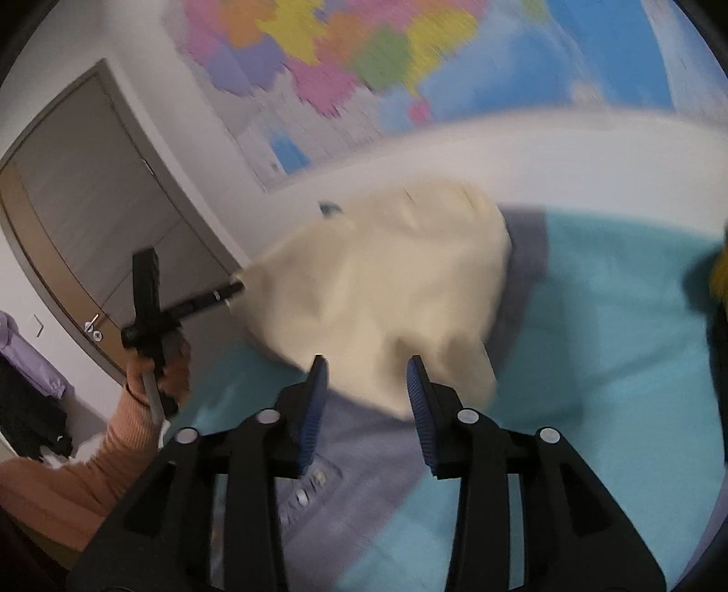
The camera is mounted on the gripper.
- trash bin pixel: no trash bin visible
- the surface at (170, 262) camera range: 46.9 inches
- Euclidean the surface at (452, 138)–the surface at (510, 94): 3.5 inches
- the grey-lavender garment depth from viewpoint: 8.5 inches
